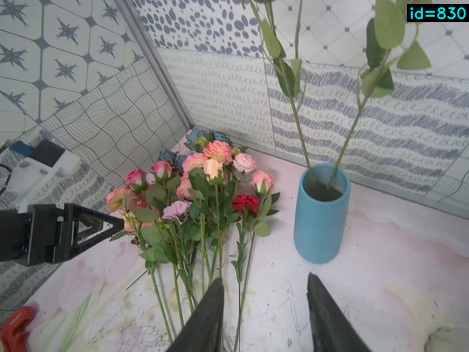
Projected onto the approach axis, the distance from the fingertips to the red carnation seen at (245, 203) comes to 32.6 centimetres.
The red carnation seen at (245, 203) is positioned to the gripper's left.
